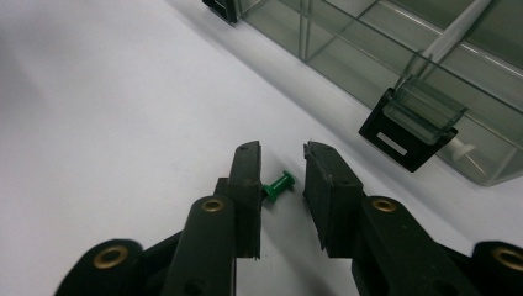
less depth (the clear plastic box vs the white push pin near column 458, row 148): the white push pin
